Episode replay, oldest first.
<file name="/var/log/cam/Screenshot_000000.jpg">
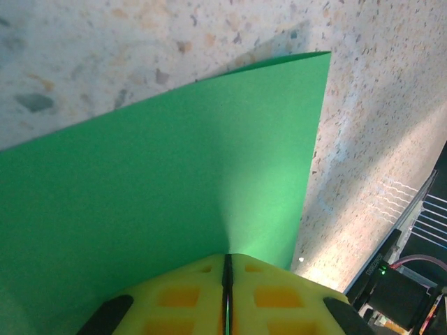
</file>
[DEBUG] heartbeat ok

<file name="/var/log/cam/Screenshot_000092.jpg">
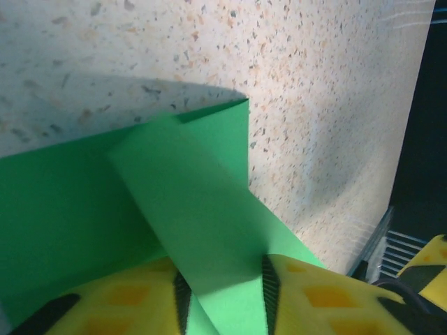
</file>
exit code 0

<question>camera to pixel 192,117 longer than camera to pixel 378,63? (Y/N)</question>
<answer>N</answer>
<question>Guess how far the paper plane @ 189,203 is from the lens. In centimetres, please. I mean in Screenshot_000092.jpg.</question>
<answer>I'd estimate 7.5cm.</answer>
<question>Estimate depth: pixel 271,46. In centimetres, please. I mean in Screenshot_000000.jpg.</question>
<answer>6.9cm from the camera.</answer>
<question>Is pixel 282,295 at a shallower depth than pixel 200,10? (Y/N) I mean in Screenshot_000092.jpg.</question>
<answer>Y</answer>
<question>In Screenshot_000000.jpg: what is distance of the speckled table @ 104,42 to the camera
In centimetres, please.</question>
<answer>4.3cm, roughly.</answer>
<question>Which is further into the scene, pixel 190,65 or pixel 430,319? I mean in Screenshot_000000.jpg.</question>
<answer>Probably pixel 430,319.</answer>
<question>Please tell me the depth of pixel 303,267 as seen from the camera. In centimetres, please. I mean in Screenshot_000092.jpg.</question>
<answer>It's 7.7cm away.</answer>
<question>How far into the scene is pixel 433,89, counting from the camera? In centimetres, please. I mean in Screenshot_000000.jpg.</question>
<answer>Somewhere near 22.9cm.</answer>
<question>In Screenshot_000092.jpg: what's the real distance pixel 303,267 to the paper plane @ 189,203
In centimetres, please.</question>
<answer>About 3.7cm apart.</answer>
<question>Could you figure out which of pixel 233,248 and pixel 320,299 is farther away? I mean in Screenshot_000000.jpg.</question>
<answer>That would be pixel 233,248.</answer>
